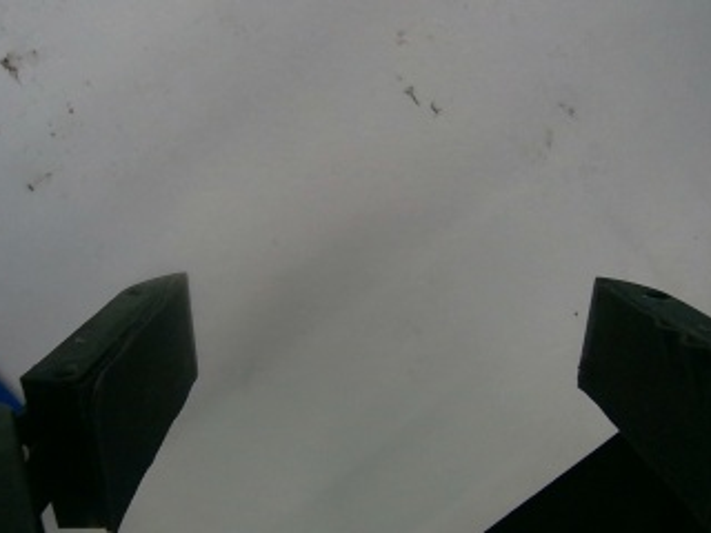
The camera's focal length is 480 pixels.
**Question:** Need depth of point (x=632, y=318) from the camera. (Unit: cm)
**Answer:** 8.4 cm

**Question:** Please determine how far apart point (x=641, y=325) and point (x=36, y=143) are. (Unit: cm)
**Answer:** 19.0 cm

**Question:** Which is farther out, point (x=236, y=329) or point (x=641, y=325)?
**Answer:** point (x=236, y=329)

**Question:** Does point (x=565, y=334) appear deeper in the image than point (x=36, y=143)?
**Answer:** yes

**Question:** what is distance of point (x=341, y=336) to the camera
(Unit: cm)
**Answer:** 18.7 cm

